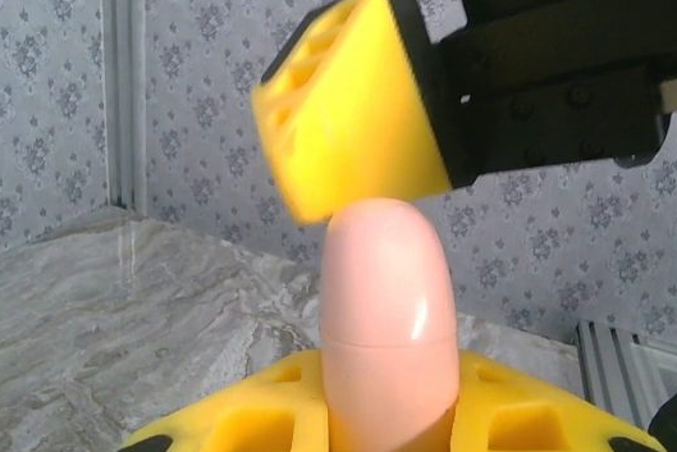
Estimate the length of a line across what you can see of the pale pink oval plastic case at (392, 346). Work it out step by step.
Actual size ~ 1.9 cm
Edge pixels: (321, 350), (455, 343)
Apparent size = sqrt((455 - 321)**2 + (350 - 343)**2) = 134 px
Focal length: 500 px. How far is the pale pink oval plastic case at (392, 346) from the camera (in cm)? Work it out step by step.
Depth = focal length * actual size / apparent size = 500 * 1.9 / 134 = 7.1 cm
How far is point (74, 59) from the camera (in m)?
0.674
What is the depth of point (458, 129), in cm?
15.0
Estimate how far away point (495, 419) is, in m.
0.067
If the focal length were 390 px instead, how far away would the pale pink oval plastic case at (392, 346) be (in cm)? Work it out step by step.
Depth = focal length * actual size / apparent size = 390 * 1.9 / 134 = 5.5 cm
